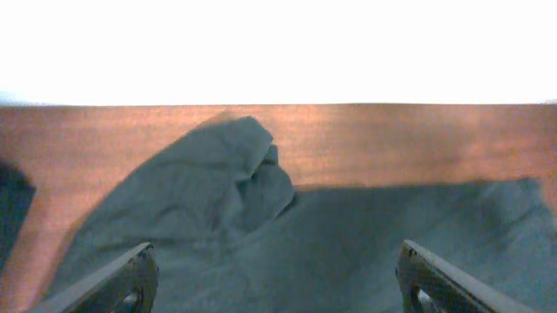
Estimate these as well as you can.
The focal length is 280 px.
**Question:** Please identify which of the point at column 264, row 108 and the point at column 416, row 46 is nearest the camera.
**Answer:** The point at column 416, row 46

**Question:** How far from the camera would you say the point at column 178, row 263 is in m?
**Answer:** 0.304 m

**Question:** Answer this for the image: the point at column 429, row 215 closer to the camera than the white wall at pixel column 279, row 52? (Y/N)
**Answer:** N

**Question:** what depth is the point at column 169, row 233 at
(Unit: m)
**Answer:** 0.315 m

